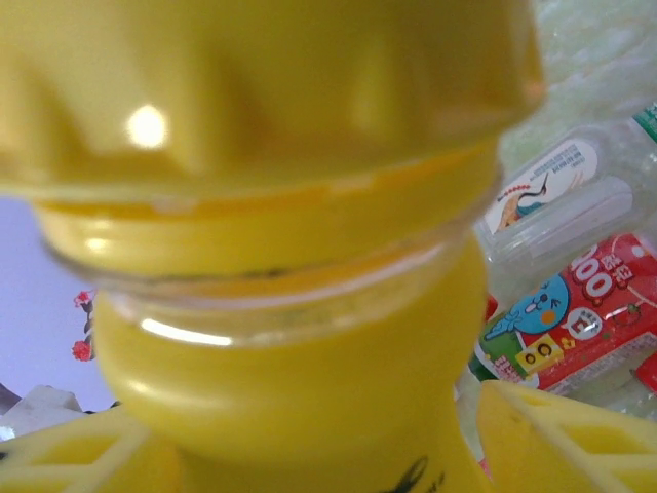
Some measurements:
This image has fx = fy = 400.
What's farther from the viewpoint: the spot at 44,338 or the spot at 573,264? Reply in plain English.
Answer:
Ranking the spot at 44,338 and the spot at 573,264 by depth, the farther comes out as the spot at 44,338.
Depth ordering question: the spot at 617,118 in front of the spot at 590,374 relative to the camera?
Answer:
no
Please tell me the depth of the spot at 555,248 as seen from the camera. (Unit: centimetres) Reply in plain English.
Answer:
The z-distance from the camera to the spot at 555,248 is 25.3 centimetres.
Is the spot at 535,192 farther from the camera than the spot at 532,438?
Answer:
yes
